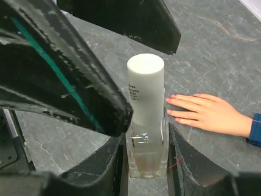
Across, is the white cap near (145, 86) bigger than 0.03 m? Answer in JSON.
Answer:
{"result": false}
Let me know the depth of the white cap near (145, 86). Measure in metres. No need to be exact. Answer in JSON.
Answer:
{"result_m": 0.10}
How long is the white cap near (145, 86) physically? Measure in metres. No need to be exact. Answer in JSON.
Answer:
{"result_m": 0.03}
